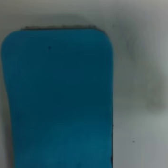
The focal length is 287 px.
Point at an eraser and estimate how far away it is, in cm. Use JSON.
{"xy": [60, 113], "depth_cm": 14.0}
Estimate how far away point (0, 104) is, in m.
0.160
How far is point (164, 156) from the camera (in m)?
0.150
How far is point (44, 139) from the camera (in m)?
0.144
